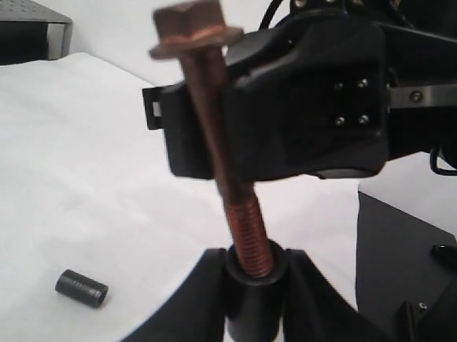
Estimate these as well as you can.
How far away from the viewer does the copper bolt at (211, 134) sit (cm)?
8.9 centimeters.
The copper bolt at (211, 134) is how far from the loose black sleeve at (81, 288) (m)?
0.247 meters.
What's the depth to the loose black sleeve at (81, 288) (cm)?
28.6 centimeters.
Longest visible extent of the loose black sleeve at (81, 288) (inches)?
1.4 inches.
